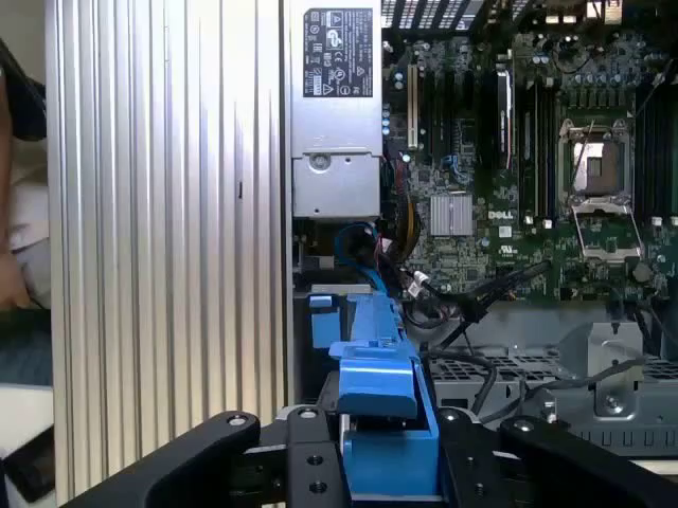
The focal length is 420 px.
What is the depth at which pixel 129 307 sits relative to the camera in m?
0.47

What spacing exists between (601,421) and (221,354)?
1.261 feet

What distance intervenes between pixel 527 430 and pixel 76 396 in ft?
1.72

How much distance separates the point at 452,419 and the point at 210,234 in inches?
16.02

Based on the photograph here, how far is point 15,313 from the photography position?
677mm

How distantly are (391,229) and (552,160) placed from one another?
188 millimetres

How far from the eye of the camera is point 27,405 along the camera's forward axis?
606 mm

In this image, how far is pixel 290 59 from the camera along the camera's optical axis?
0.981 ft

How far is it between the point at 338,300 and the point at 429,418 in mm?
209

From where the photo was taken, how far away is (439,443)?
0.10 m

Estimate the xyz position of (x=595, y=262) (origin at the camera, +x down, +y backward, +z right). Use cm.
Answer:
(0.5, -44.5, 27.5)

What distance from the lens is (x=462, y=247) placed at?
0.45 meters

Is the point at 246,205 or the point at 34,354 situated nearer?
the point at 246,205

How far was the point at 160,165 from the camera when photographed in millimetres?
470

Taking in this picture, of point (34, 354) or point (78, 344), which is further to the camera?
point (34, 354)

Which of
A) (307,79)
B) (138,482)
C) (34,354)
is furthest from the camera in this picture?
(34,354)

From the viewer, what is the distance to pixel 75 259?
47.4cm

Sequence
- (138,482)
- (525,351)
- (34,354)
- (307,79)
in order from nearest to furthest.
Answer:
(138,482)
(307,79)
(525,351)
(34,354)

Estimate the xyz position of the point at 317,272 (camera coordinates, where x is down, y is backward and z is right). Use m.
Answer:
(0.012, -0.353, -0.019)

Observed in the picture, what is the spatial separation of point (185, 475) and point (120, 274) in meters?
0.45

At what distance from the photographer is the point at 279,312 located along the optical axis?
0.48m

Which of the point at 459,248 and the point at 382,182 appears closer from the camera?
the point at 382,182

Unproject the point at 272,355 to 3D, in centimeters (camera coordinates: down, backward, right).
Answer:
(11.0, -47.8, -7.6)
